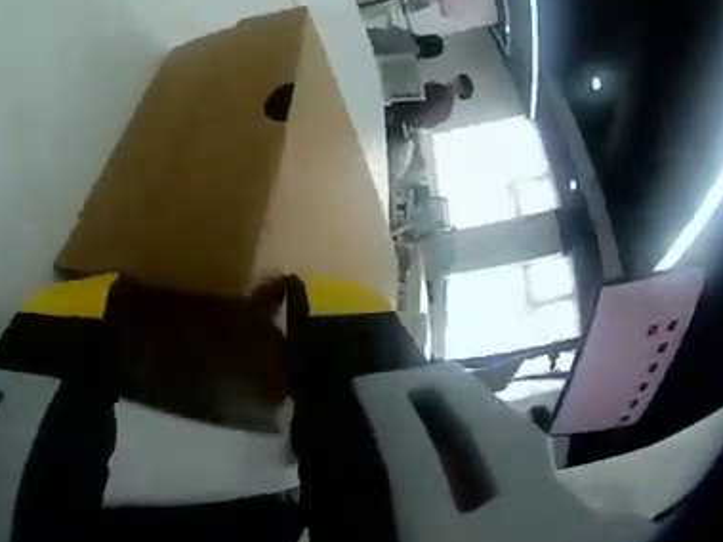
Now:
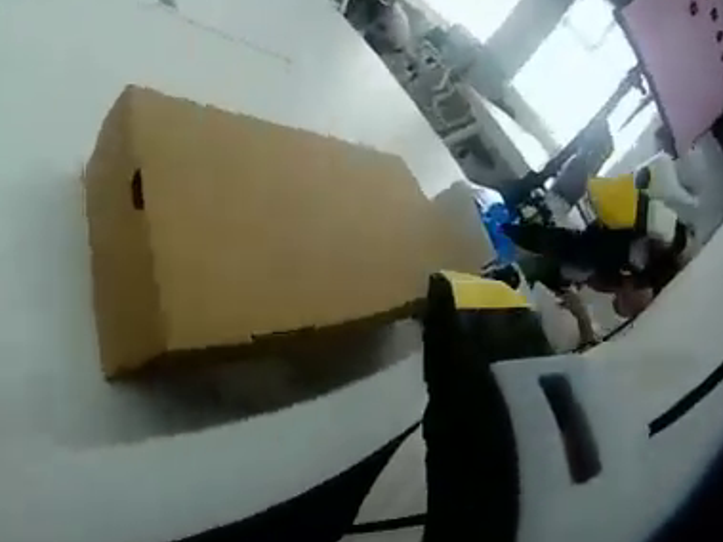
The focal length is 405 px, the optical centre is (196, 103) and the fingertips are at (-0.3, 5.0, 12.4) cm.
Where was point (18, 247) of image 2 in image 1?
[72, 88]
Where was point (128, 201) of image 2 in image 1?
[256, 107]
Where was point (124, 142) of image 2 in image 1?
[280, 54]
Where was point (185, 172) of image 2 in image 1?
[312, 118]
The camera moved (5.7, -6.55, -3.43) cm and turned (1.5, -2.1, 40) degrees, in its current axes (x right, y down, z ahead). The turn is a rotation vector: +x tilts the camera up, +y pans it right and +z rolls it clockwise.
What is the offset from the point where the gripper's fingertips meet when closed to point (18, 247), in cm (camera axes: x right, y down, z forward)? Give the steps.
Match in image 1: (72, 88)
Lens distortion: too large to triangulate
Depth ~ 22.4 cm
Right of the camera ~ -11.2 cm
Down from the camera ~ 9.0 cm
Offset = (right, down, depth) - fingertips = (-11.2, 9.0, 22.4) - (-0.3, 5.0, 12.4) = (-10.9, 4.0, 10.0) cm
Would closing now pinch that exact spot? no
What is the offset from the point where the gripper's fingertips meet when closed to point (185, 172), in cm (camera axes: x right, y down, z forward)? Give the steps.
Match in image 1: (312, 118)
Lens distortion: small
Corrected for the turn = (312, 118) rotated by (-1.5, 2.1, -40) degrees = (313, 44)
Parallax in x = 313 - 185 = 128 px
Pixels from centre = 313 - 196 = 117 px
Depth = (focal length * move right - pixels from centre * move ahead) / parallax = (405 * 5.7 - 117 * (-3.43)) / 128 = (2308.5 - (-401.31)) / 128 = 2709.81 / 128 = 21.2 cm
Right of the camera = (x - centre x) * depth / focal length = (185 - 196) * 21.2 / 405 = -0.6 cm
Down from the camera = (y - centre y) * depth / focal length = (172 - 103) * 21.2 / 405 = 3.6 cm
Offset = (right, down, depth) - fingertips = (-0.6, 3.6, 21.2) - (-0.3, 5.0, 12.4) = (-0.3, -1.4, 8.8) cm
Would closing now pinch that exact spot? no
